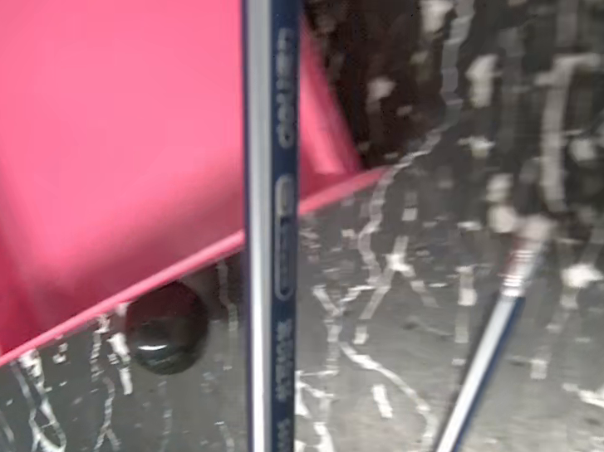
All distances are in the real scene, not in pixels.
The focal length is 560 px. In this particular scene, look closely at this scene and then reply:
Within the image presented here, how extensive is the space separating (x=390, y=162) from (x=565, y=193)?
0.153ft

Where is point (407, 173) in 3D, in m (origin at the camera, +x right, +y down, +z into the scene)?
(0.029, -0.013, 0.165)

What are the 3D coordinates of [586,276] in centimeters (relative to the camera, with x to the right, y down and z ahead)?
(7.2, 1.3, 14.5)

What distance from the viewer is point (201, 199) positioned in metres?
0.200

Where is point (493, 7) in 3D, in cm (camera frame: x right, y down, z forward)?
(4.6, -4.9, 15.1)

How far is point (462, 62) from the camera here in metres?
0.155

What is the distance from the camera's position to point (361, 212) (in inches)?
6.84

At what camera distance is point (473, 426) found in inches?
6.42

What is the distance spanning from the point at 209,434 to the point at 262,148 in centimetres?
17.4

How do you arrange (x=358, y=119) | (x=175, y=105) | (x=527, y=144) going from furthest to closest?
(x=175, y=105)
(x=358, y=119)
(x=527, y=144)

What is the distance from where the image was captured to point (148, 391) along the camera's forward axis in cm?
23.3

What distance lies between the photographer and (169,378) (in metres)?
0.225

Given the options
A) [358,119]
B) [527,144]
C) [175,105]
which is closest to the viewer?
[527,144]

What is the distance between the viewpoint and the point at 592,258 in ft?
0.473

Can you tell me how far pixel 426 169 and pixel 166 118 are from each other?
0.306 ft

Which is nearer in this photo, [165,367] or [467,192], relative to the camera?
[467,192]

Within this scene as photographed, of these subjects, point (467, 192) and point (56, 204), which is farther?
point (56, 204)

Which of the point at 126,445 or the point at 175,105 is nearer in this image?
the point at 175,105

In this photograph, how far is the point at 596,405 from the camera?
0.147m

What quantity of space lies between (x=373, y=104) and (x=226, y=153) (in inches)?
2.07

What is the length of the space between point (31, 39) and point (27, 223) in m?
0.069

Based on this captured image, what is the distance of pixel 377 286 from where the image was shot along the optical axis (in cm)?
17.4

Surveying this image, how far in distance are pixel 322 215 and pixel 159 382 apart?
4.13 inches
